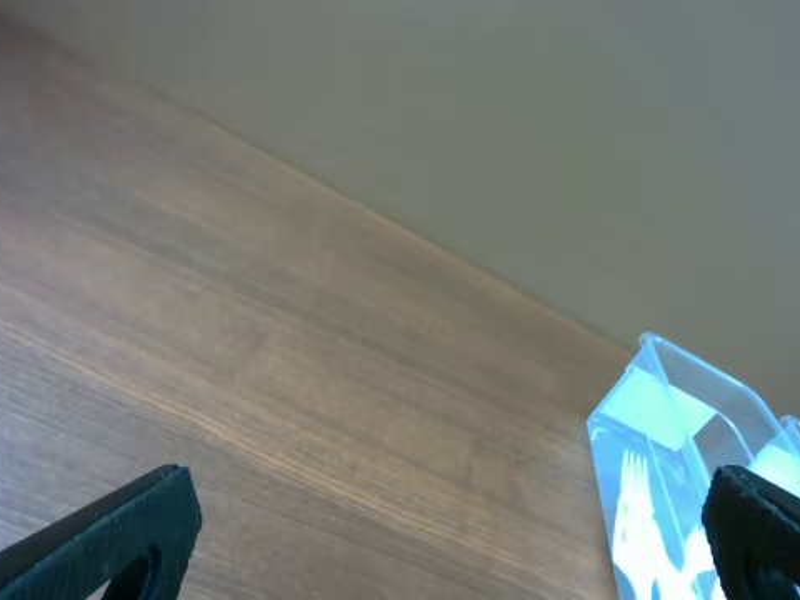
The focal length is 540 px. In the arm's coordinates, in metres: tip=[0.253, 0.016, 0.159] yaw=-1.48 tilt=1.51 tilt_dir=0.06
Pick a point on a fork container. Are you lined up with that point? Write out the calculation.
Fork container: pixel (674, 484)
Where the gripper would land if lowered vertically: below the picture
Error right in the picture ≈ 0.216 m
Error up in the picture ≈ 0.172 m
Picture right, in the arm's axes = (cos(yaw), sin(yaw)) = (cos(-1.48), sin(-1.48)) = (0.091, -0.996)
Picture up, in the arm's axes = (-sin(yaw), cos(yaw)) = (0.996, 0.091)
Move = error right * picture right + error up * picture up = 0.216 * (0.091, -0.996) + 0.172 * (0.996, 0.091) = (0.191, -0.199) m
Target = tip + move = (0.253, 0.016) + (0.191, -0.199) = (0.444, -0.183) m
Distance to move = sqrt(0.191^2 + (-0.199)^2) = 0.276 m
Lined up (within 0.02 m)? 0.276 >= 0.02, so no
